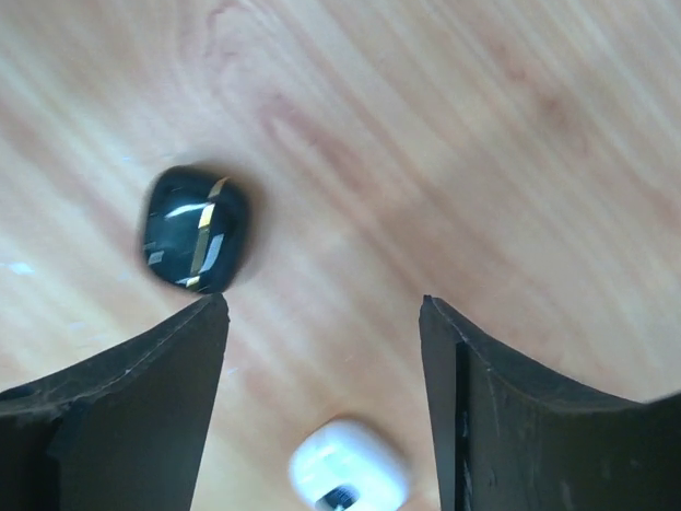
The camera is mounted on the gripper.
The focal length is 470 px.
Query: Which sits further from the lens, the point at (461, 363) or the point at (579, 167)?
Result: The point at (579, 167).
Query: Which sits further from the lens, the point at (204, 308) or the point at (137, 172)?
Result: The point at (137, 172).
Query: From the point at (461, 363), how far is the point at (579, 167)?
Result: ~0.124 m.
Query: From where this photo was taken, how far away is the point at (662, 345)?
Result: ~0.201 m.
